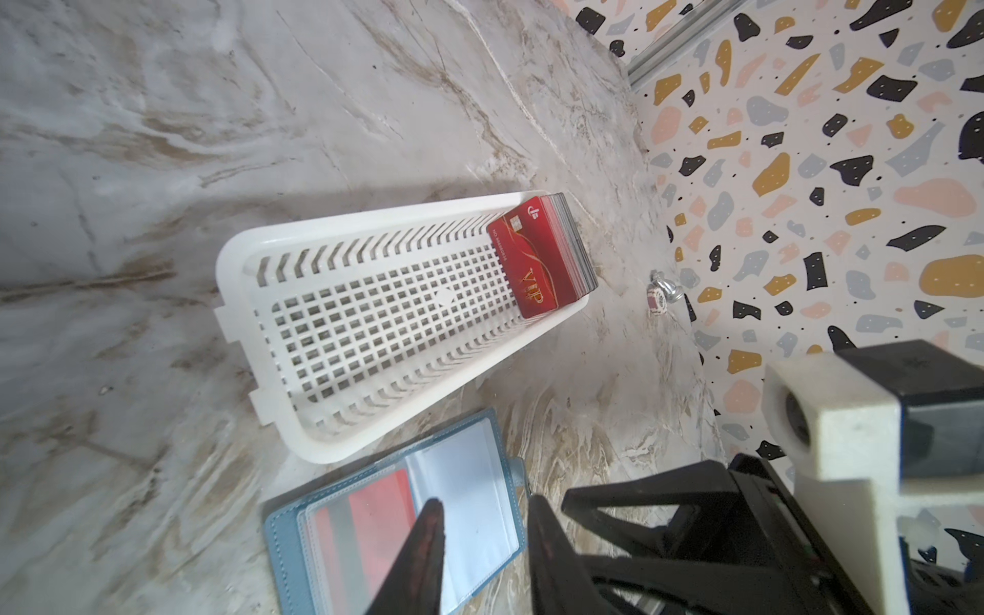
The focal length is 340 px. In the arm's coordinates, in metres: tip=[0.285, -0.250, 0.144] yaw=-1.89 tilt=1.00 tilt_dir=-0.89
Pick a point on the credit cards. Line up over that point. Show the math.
Credit cards: pixel (538, 259)
Spot straight below the gripper: (329, 485)
Gap right in the picture ≈ 0.135 m
Gap up in the picture ≈ 0.157 m
Picture right, in the arm's axes = (cos(yaw), sin(yaw)) = (cos(-1.89), sin(-1.89)) = (-0.314, -0.949)
Picture up, in the arm's axes = (-sin(yaw), cos(yaw)) = (0.949, -0.314)
Move = gap right × picture right + gap up × picture up = 0.135 × (-0.314, -0.949) + 0.157 × (0.949, -0.314) = (0.107, -0.177) m
Goal = tip + move = (0.285, -0.250) + (0.107, -0.177) = (0.392, -0.427) m
Length of the move = √(0.107² + (-0.177)²) = 0.207 m
Lined up before moving (within 0.02 m)? 0.207 ≥ 0.02, so no
